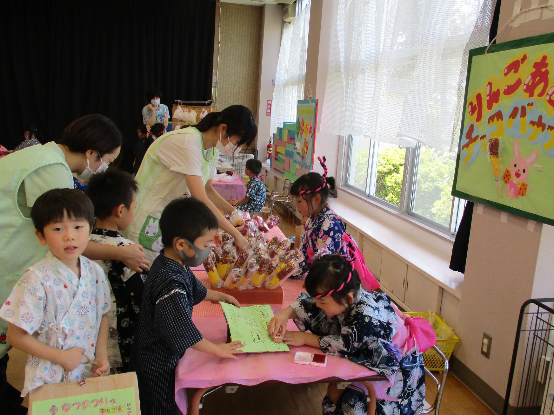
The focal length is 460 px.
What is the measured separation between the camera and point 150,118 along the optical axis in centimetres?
781

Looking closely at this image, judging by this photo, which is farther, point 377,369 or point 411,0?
point 411,0

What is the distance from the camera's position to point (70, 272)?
4.78 feet

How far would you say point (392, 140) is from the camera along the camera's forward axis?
3757 millimetres

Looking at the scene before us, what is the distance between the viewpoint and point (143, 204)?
91.9 inches

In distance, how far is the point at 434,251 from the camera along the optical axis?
12.0 ft

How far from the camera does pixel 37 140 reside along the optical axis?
23.7ft

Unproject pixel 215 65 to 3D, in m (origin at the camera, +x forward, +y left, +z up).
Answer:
(9.63, 1.27, 2.92)

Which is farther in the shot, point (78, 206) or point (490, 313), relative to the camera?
point (490, 313)

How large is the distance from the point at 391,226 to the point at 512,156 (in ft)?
7.14

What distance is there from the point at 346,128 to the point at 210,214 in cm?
330

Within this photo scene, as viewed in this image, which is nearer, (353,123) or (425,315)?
(425,315)

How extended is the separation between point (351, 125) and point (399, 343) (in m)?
3.16

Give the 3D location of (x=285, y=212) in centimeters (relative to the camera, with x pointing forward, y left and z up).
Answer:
(712, -13, -8)

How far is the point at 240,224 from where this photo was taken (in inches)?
106

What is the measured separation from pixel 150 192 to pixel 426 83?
202cm

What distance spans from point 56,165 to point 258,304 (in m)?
1.00

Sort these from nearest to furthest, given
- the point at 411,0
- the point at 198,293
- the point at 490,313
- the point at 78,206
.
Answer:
1. the point at 78,206
2. the point at 198,293
3. the point at 490,313
4. the point at 411,0

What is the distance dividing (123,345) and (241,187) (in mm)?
4018

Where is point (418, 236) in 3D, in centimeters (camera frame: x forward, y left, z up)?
(395, -121, -24)

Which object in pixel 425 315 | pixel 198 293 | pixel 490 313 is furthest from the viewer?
pixel 425 315

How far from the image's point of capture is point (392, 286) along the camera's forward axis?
3.65 metres

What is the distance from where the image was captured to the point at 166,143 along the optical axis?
232 cm
